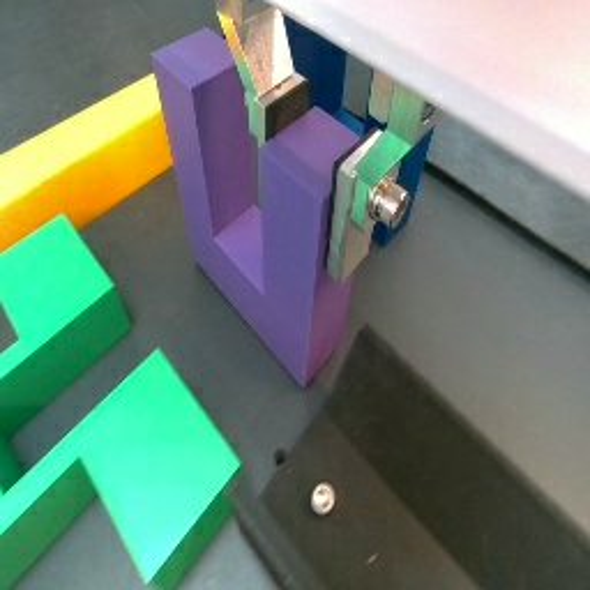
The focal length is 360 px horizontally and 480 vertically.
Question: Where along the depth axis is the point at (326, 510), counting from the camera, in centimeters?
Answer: The point at (326, 510) sits about 15.6 cm away.

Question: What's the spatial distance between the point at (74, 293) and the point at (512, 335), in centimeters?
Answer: That's roughly 24.8 cm.

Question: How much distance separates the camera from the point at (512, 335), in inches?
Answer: It's roughly 8.5 in from the lens.

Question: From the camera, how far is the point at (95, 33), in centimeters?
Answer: 30.3 cm from the camera.

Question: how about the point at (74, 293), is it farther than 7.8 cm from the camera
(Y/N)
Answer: Y

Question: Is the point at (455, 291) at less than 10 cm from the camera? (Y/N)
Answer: N

